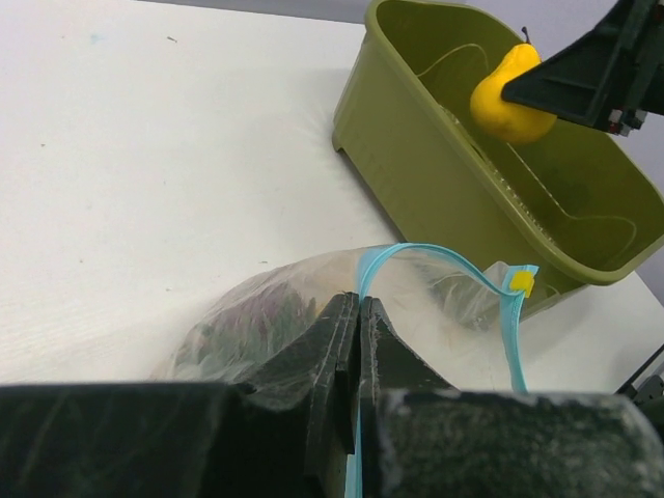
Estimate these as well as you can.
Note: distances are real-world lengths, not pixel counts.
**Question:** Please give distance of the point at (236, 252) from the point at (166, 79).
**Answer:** 232 millimeters

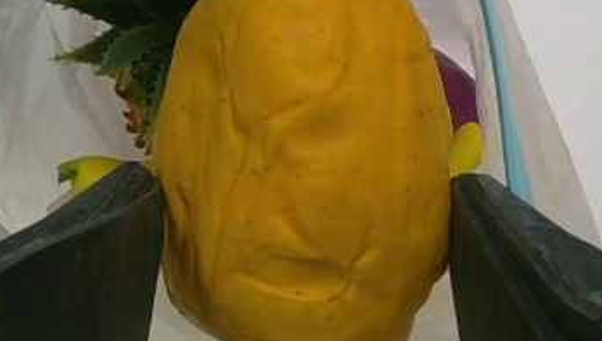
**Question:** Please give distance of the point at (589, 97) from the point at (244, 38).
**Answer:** 326 millimeters

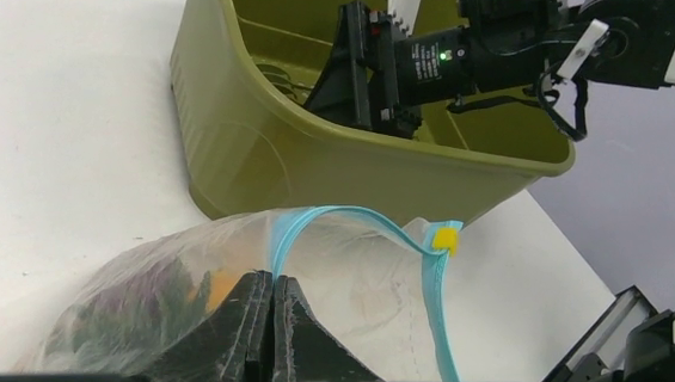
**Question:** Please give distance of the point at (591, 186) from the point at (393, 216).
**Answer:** 459 millimeters

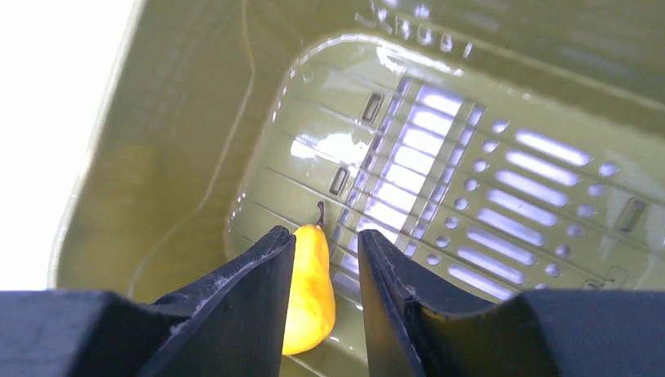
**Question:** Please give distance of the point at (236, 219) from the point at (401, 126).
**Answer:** 158 millimeters

